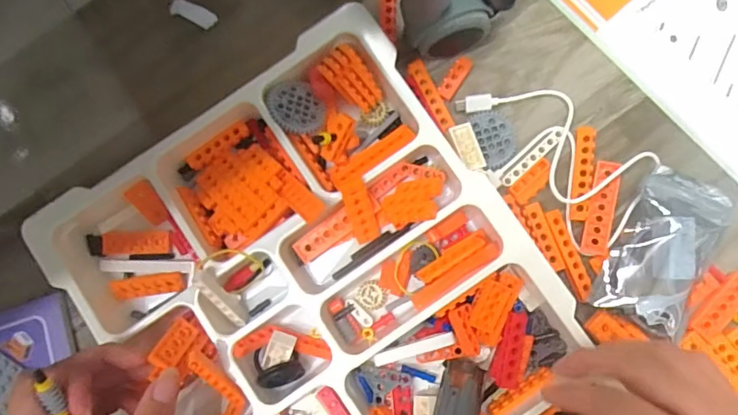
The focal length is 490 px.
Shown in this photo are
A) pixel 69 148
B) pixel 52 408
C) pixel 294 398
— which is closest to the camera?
pixel 52 408

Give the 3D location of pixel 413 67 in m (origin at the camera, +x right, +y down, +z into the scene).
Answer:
(0.031, -0.100, 0.349)

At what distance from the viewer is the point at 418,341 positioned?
1.055 feet

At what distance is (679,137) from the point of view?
33.9 cm

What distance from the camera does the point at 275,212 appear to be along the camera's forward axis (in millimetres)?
318

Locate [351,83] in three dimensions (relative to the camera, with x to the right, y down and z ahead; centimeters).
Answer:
(-1.1, -8.1, 31.9)

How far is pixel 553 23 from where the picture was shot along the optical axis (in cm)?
35.2

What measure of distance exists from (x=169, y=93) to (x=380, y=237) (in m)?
0.193

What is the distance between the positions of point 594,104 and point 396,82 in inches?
5.61

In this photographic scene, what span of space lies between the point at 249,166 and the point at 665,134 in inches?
11.38

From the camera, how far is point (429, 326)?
32.2 cm

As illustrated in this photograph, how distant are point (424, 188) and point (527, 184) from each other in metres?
0.073

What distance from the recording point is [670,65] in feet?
1.122

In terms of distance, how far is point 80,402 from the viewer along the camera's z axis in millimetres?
246

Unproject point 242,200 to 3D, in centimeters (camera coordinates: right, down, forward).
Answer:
(-8.5, -0.5, 32.7)

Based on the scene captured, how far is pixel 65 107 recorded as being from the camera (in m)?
0.360

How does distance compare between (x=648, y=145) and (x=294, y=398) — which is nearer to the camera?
(x=294, y=398)

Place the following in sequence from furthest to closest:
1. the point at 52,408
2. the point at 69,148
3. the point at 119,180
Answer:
the point at 69,148 > the point at 119,180 > the point at 52,408

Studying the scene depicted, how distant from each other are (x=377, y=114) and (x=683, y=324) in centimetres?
24.7

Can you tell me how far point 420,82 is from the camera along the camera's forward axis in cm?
34.7

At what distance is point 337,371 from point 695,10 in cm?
34.5

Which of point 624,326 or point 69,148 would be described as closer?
point 624,326

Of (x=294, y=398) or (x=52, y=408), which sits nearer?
(x=52, y=408)
